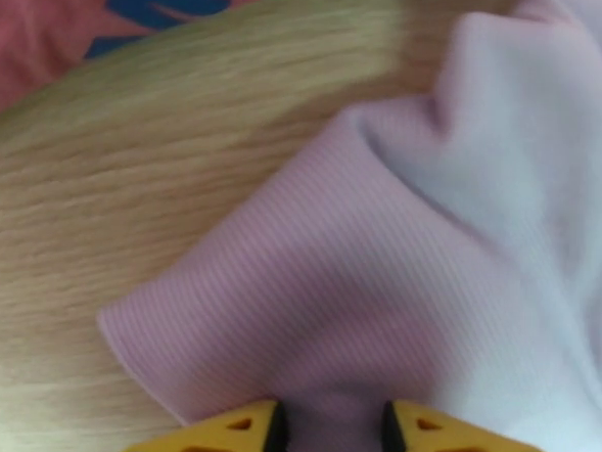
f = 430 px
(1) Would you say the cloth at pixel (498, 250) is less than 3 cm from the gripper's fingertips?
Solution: no
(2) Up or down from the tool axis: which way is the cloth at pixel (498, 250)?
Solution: up
